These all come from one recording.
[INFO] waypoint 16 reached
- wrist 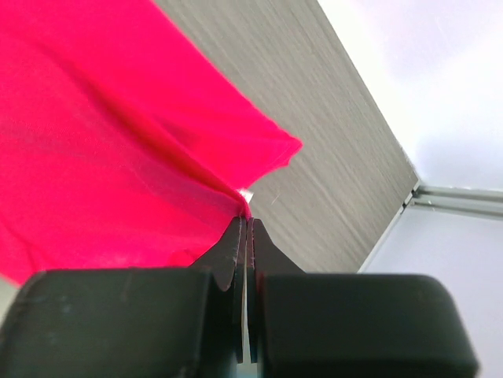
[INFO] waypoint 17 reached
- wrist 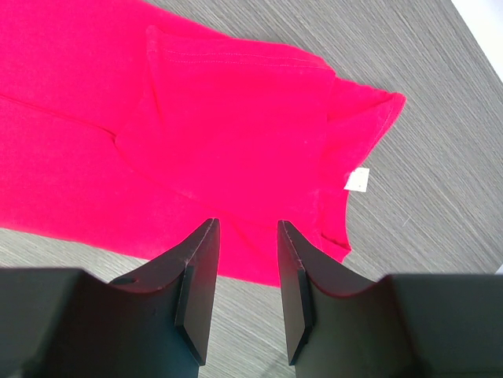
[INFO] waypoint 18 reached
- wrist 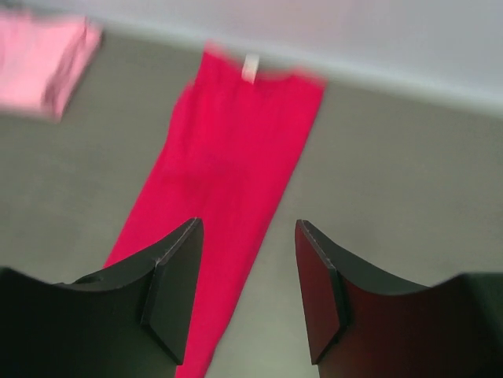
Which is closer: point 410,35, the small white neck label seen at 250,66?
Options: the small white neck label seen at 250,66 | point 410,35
point 410,35
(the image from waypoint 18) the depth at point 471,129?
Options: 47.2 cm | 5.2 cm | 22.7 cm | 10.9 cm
47.2 cm
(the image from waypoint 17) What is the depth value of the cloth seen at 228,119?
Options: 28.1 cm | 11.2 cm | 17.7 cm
28.1 cm
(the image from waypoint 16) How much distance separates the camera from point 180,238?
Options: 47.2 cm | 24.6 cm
24.6 cm
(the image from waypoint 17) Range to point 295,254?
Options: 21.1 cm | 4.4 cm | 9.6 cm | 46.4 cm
9.6 cm
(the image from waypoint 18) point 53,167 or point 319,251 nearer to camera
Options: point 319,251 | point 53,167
point 319,251
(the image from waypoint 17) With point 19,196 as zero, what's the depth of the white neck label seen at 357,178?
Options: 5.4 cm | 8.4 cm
8.4 cm
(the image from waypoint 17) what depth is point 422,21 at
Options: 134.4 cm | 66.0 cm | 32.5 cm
32.5 cm
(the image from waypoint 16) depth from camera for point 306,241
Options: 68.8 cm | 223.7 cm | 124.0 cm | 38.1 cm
38.1 cm
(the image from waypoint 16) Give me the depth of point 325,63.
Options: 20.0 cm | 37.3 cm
37.3 cm
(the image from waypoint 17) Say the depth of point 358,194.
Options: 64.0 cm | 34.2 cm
34.2 cm
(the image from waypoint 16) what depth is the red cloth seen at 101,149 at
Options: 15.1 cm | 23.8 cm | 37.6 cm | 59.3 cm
23.8 cm
